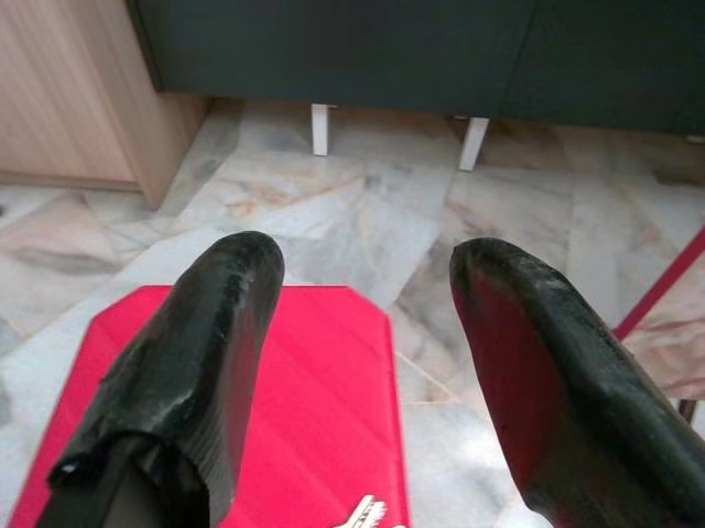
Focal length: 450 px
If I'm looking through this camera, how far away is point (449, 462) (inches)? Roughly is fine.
The camera is 29 in from point (449, 462).

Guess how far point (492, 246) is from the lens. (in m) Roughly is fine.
Depth: 0.09 m.

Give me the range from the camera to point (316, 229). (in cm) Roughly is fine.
104 cm or so.

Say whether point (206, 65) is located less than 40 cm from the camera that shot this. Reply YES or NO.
NO

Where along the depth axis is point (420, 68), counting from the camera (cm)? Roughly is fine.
Point (420, 68) sits about 90 cm away.

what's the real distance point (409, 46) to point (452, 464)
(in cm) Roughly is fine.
Close to 78 cm.

